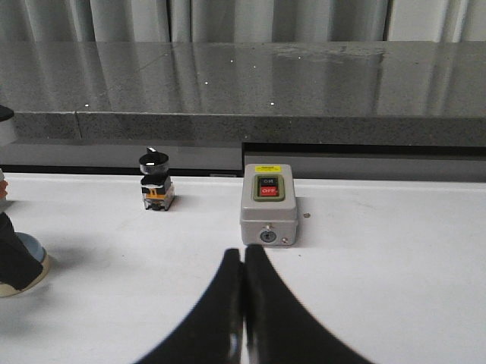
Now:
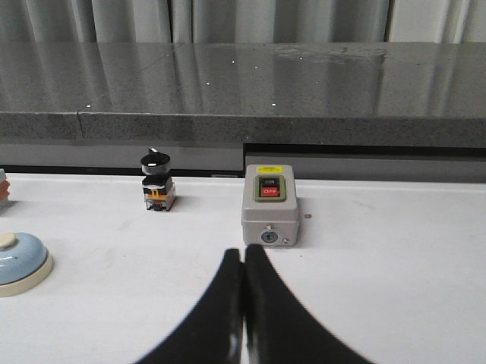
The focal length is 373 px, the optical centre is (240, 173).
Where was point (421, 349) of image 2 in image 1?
[420, 349]
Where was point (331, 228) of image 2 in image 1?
[330, 227]
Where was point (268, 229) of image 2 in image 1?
[267, 228]
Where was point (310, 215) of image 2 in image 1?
[308, 215]
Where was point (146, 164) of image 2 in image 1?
[145, 164]
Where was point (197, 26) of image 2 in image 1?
[195, 26]
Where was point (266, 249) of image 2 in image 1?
[266, 248]
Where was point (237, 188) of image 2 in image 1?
[235, 187]
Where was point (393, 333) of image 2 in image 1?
[392, 332]
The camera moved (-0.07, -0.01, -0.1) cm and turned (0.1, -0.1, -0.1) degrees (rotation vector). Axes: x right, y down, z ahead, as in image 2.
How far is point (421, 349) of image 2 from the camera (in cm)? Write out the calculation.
Same point in image 1: (420, 349)
Lens distortion: small
Corrected for the turn = (420, 349) rotated by (-0.1, 0.1, 0.1) degrees = (421, 350)
Parallax in y = 350 - 349 = 1 px, too small to triangulate
Estimated depth: about 28.9 cm
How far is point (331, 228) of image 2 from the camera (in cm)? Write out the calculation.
Same point in image 1: (330, 227)
Lens distortion: small
Corrected for the turn = (330, 227) rotated by (-0.1, 0.1, 0.1) degrees = (331, 228)
Parallax in x = 331 - 331 = 0 px, too small to triangulate
Estimated depth: about 43.0 cm
